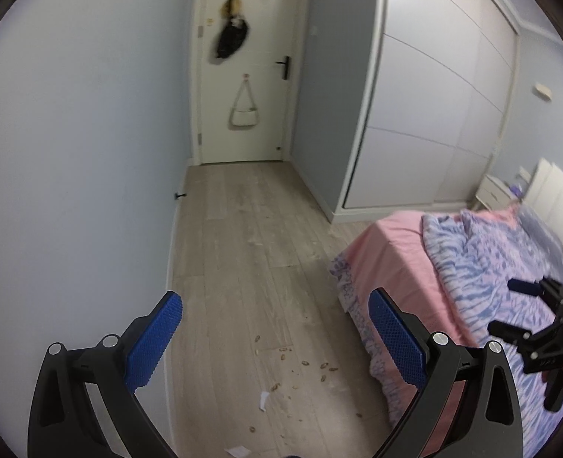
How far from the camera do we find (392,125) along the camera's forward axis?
1.10 metres

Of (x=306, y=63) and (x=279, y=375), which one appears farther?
(x=306, y=63)

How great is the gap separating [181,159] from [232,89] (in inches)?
27.03

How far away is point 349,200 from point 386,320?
137.4cm

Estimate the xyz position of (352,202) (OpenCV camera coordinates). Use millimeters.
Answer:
(452, -167, 1409)

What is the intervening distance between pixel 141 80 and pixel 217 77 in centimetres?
112.5

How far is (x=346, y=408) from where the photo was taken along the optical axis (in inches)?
25.31

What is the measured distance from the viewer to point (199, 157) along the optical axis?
1860 millimetres

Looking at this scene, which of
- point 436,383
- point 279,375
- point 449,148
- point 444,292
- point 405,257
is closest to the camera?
point 436,383

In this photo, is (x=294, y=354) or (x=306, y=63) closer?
(x=294, y=354)

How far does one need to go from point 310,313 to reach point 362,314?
0.24 metres

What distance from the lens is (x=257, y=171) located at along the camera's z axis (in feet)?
6.22

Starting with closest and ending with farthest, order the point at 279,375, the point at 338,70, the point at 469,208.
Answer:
the point at 279,375
the point at 338,70
the point at 469,208

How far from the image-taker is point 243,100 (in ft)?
5.36

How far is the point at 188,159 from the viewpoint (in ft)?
5.93

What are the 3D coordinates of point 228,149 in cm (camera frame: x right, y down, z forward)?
(-45.9, -69.9, 189.3)

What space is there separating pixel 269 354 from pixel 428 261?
0.67 meters

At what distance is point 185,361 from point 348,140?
1.32 metres

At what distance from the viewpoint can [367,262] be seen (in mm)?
788

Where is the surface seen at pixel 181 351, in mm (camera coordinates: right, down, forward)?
(-391, 485, 752)

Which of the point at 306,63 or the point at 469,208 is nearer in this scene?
the point at 306,63

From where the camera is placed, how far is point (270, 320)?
3.035ft

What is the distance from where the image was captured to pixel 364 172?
4.175 ft
